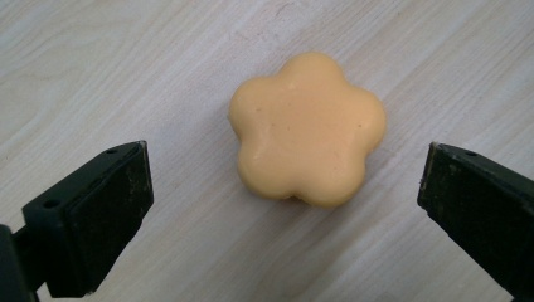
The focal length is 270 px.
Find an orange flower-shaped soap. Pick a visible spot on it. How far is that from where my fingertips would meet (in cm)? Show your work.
Where the fingertips would meet: at (291, 166), depth ≈ 11.2 cm
Orange flower-shaped soap: at (309, 120), depth ≈ 10.3 cm
Ahead = object depth − fingertip depth = 10.3 − 11.2 = -0.9 cm
Right of the fingertips ≈ 0.6 cm
Down from the fingertips ≈ -1.8 cm
Straight-line distance = √(ahead² + right² + down²) = √((-0.9)² + 0.6² + (-1.8)²) = 2.1 cm
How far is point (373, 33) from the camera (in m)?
0.142
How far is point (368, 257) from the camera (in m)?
0.128
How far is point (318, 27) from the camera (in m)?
0.144
